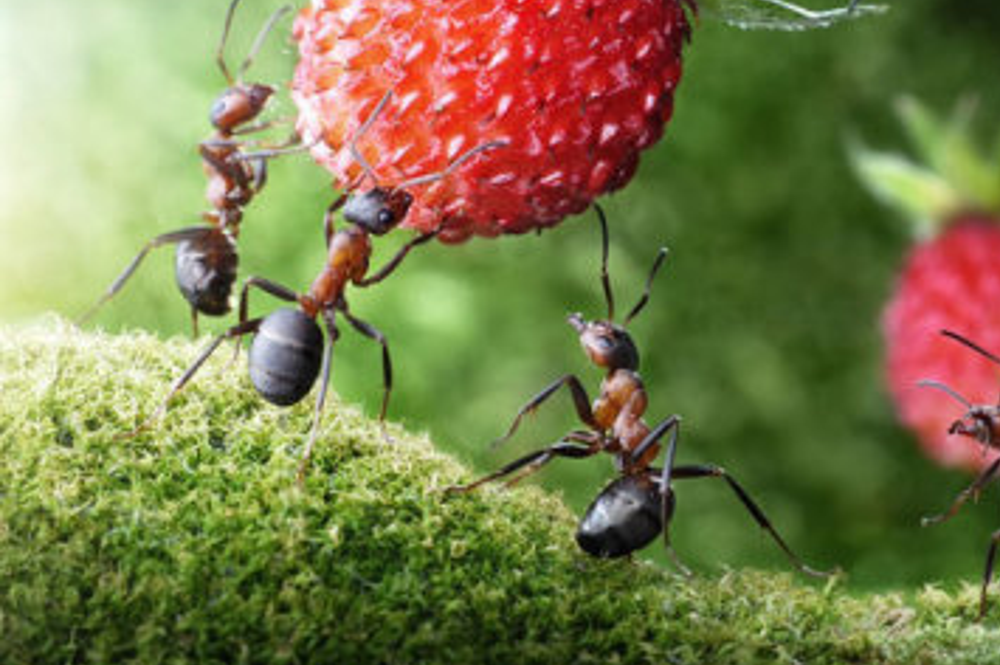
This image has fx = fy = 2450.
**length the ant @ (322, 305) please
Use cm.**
1.2 cm

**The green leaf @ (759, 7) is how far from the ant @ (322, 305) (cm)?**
1.5 cm

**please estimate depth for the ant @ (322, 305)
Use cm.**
6.9 cm

